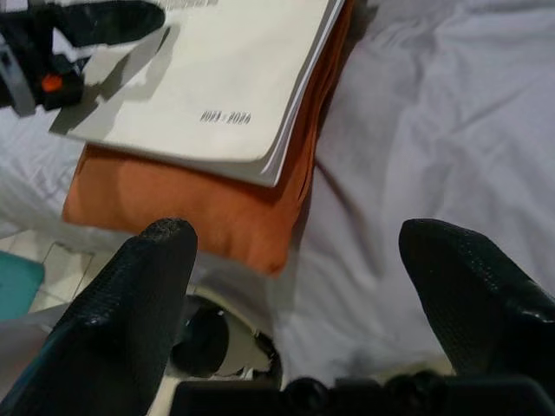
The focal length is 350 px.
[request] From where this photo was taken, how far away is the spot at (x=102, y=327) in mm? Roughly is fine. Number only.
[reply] 58
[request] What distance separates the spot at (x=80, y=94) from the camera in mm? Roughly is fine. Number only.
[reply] 264
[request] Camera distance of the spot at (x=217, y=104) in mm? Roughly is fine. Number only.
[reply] 225
